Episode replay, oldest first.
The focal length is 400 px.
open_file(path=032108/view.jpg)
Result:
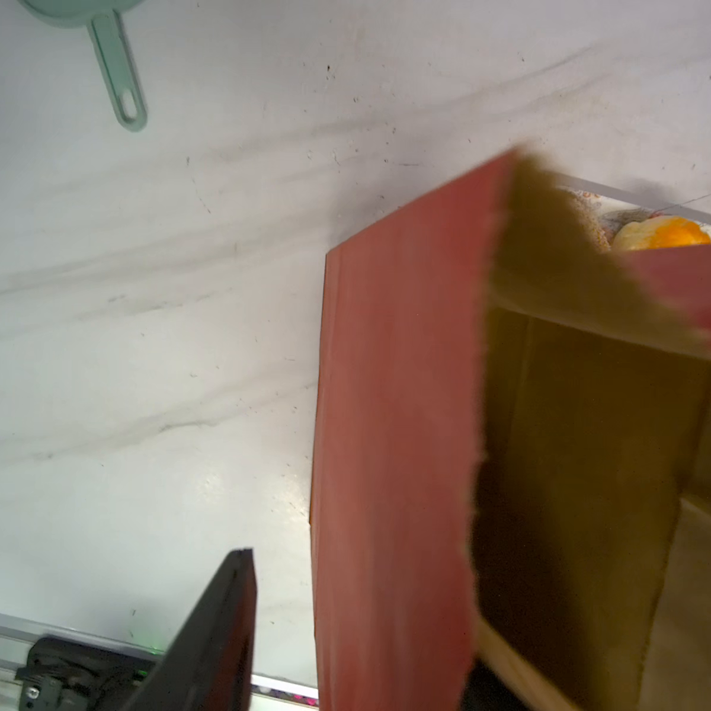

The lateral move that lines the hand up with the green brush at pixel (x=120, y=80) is 17.6 cm to the left.
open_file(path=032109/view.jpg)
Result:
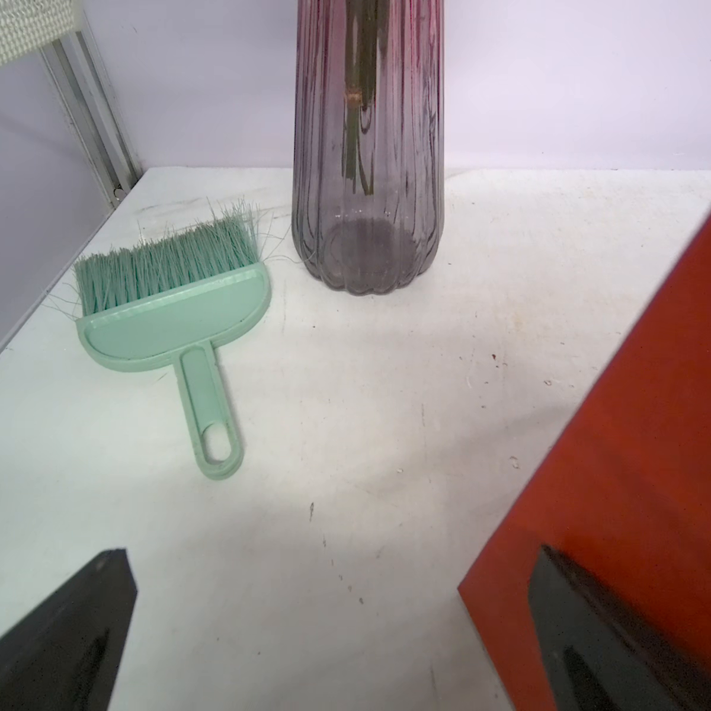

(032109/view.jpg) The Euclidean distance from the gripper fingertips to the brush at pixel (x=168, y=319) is 20.6 cm.
